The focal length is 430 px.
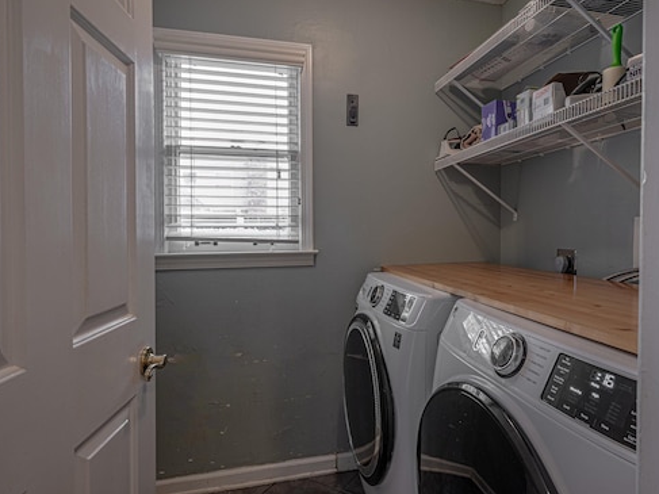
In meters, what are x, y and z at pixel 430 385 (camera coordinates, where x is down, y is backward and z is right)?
(0.40, -1.24, 0.30)

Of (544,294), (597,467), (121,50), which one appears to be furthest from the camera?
(544,294)

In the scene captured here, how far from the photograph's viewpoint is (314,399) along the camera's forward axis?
2161 millimetres

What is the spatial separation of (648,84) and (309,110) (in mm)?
1826

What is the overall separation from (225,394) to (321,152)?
124 cm

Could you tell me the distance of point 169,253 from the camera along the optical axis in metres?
2.01

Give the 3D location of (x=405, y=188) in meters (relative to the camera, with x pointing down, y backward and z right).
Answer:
(-0.30, -2.23, 0.40)

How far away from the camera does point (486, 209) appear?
2322 mm

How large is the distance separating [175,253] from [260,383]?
0.73 meters

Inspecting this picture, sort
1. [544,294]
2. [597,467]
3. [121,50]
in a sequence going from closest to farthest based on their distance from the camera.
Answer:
[597,467], [121,50], [544,294]

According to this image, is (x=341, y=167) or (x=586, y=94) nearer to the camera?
(x=586, y=94)

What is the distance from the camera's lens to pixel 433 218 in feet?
7.43

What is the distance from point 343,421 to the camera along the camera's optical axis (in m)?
2.18

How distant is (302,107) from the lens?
6.93ft

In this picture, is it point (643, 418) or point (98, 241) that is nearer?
point (643, 418)

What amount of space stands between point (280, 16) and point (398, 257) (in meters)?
1.29

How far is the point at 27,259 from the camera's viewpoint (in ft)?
2.05

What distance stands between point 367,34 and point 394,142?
1.79 ft

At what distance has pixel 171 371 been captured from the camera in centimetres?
202

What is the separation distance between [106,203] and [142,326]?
329mm

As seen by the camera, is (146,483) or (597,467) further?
(146,483)

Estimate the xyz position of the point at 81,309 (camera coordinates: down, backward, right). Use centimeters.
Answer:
(11, -78, -42)

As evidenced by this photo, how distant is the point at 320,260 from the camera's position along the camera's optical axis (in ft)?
7.06
